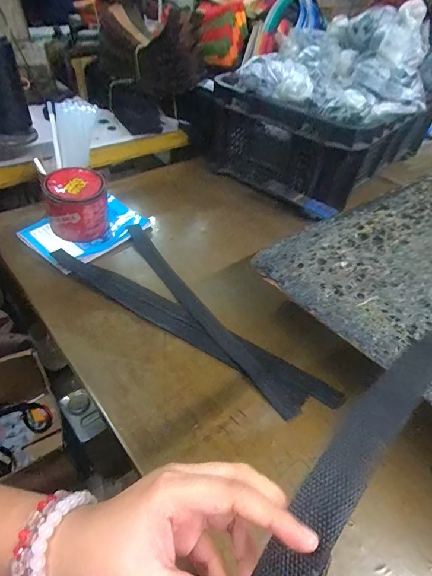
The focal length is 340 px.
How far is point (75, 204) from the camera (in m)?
0.58
